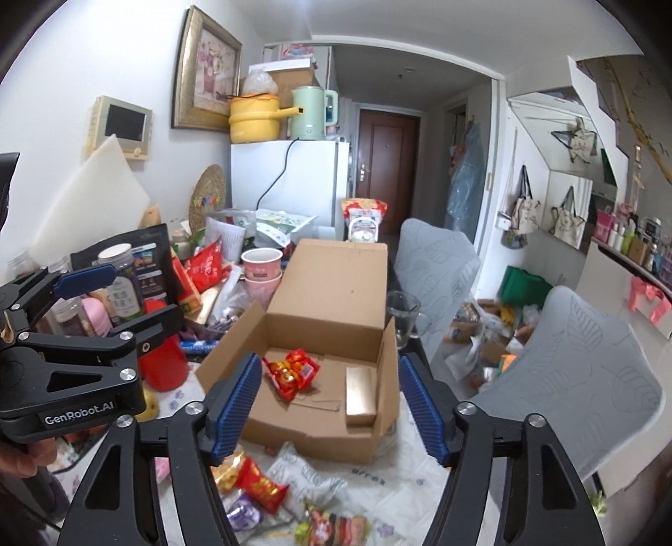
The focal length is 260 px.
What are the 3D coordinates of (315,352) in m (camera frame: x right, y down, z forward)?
(-0.032, 0.133, 0.513)

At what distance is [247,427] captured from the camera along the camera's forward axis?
294 millimetres

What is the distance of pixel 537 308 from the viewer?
1.48 meters

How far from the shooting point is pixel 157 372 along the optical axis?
35.7 centimetres

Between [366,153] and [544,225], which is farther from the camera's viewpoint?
[366,153]

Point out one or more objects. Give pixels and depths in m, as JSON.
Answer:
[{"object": "gold box", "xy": [360, 395], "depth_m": 0.377}]

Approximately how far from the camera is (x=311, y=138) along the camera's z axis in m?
0.92

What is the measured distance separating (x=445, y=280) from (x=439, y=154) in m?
2.83

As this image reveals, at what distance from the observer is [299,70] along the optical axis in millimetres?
886

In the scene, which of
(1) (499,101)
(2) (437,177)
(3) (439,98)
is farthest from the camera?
(2) (437,177)

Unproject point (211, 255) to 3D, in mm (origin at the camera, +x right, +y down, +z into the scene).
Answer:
(-305, -80, 606)

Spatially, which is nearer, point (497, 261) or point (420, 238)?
point (420, 238)

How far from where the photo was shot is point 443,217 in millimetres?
2744

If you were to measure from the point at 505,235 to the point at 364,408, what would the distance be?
191.4cm

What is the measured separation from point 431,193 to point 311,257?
301.0 cm

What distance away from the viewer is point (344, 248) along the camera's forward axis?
624 mm

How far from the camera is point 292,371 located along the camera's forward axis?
42.7cm

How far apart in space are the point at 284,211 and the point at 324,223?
177mm
